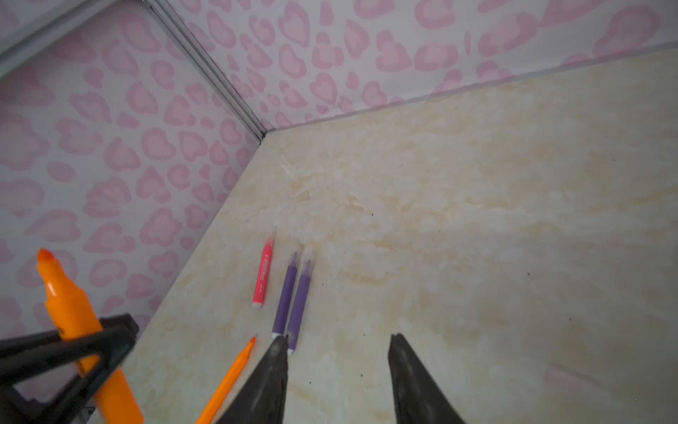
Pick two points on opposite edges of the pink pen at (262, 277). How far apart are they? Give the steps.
Physical span ≈ 14.1 cm
Edges: (257, 306), (271, 229)
Apparent span = √((271 - 257)² + (306 - 229)²) = 78 px
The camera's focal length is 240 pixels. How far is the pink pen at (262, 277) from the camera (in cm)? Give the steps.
Distance = focal length × physical span / apparent span = 240 × 14.1 / 78 = 43.4 cm
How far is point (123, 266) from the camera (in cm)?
52.6
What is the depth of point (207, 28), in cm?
55.4
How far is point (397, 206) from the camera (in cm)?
36.0
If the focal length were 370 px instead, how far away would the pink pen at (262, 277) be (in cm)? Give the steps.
Distance = focal length × physical span / apparent span = 370 × 14.1 / 78 = 66.9 cm
